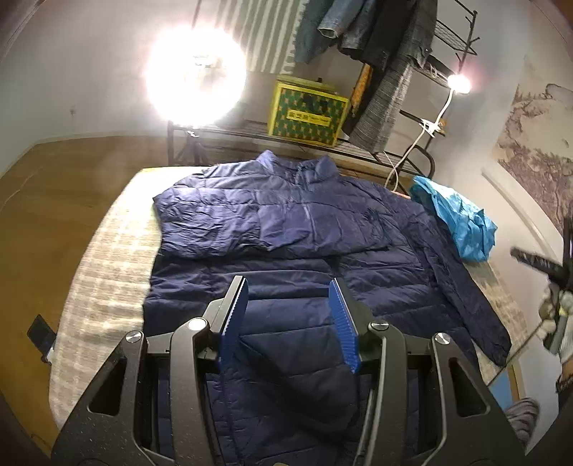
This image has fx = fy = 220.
Looking through the camera, the point at (424, 90) is about 1127 mm away.
Of the point at (258, 301) and the point at (305, 218), the one sitting further away is the point at (305, 218).
The estimated depth of the point at (256, 288) from the camera is 307 mm.
Measured from the camera, the point at (321, 213) is 452 mm away.
A string stretched from the point at (305, 218) to the point at (321, 213) would measure 42 mm.
